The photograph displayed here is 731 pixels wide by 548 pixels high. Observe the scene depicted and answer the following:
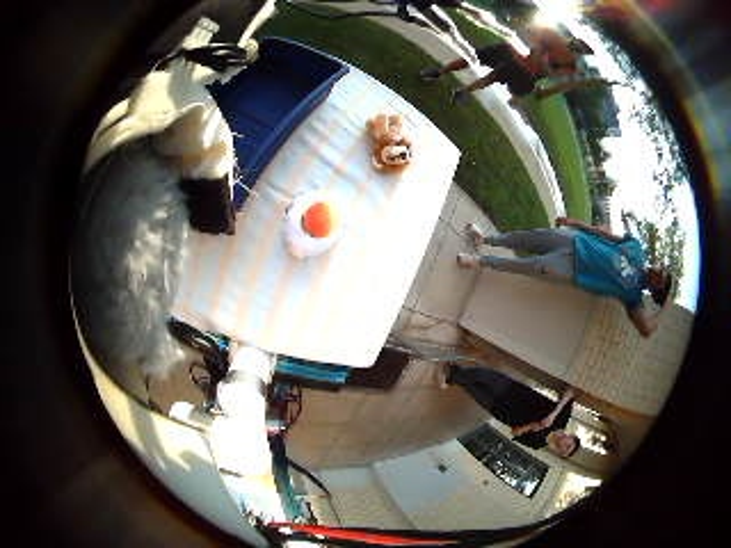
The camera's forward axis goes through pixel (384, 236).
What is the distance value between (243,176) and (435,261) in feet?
4.755

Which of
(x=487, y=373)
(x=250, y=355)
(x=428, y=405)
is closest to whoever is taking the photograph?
(x=250, y=355)

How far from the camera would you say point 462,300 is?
169.3 cm

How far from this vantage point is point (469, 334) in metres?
1.776

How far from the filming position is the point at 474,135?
1537 millimetres

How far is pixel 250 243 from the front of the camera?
0.929 ft

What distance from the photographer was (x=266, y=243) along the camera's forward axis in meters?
0.297

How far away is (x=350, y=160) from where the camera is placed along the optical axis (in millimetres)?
351

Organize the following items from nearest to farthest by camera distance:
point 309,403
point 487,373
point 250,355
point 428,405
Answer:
1. point 250,355
2. point 309,403
3. point 487,373
4. point 428,405

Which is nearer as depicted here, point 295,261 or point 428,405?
point 295,261

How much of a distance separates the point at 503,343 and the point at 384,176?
1.676 m

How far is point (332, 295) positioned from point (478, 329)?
5.536ft

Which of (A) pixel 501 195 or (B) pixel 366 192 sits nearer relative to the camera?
(B) pixel 366 192

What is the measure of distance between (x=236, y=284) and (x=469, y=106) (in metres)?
2.550

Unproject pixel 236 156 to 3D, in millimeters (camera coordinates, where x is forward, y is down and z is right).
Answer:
(246, -194, -293)

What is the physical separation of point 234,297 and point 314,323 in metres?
0.181

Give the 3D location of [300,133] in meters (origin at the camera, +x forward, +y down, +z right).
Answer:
(0.297, -0.254, -0.174)

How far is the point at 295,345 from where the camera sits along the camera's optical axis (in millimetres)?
337

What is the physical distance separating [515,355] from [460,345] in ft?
2.580

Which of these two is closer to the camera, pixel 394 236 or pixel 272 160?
pixel 272 160

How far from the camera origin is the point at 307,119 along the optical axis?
0.297 meters

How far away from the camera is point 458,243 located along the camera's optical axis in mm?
1571

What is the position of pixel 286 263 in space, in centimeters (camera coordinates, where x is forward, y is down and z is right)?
(31.8, 2.2, -19.2)
